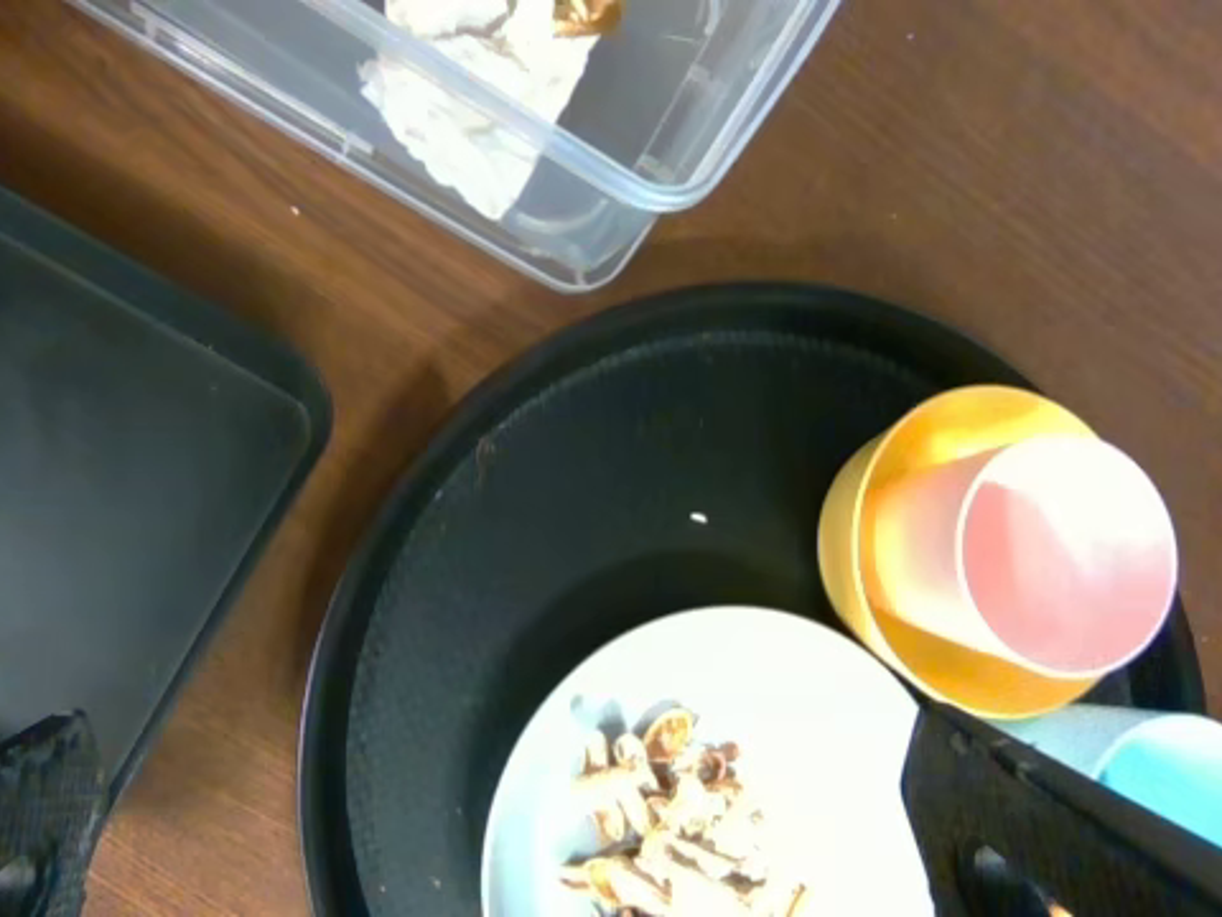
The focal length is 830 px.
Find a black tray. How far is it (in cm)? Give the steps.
Location: (698, 406)
Endpoints: (301, 789), (904, 310)
Apparent size = √((904 − 301)² + (789 − 310)²) = 770 px
Actual size ≈ 29.6 cm
Distance from the camera = focal length × actual size / apparent size = 830 × 29.6 / 770 = 31.9 cm
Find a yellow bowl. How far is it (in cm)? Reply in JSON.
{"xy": [976, 419], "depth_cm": 30.0}
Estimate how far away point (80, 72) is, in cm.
31.1
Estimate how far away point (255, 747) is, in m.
0.30
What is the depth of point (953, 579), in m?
0.26
